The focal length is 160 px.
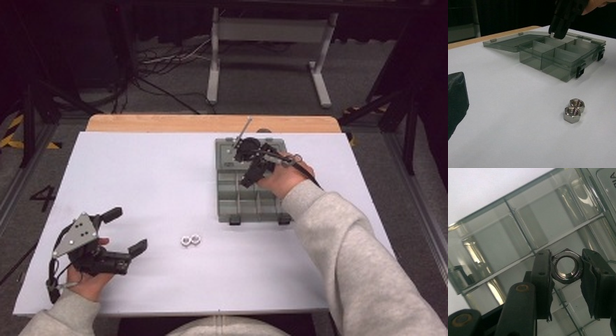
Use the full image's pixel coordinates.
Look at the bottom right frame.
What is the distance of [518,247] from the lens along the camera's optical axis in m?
0.163

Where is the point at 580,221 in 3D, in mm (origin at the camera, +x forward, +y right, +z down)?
(157, 50, -31)

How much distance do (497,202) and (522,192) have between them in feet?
0.142

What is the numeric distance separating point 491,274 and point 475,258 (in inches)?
0.89

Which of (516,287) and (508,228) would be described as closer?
(516,287)

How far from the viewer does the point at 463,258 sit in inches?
6.59

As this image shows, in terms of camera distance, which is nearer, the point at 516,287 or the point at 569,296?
the point at 516,287

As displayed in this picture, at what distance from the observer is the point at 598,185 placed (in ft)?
0.451

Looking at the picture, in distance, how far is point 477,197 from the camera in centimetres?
16.4

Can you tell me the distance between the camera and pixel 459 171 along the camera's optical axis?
16.4 cm

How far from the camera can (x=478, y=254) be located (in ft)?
0.544

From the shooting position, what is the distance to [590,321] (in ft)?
0.535

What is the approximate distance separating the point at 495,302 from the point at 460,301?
1.37 inches

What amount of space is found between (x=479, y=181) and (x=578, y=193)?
0.324ft

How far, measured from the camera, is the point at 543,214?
0.522 ft

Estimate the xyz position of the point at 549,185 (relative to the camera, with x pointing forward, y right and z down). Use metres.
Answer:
(0.158, 0.018, -0.066)

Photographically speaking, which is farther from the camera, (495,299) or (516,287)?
(495,299)
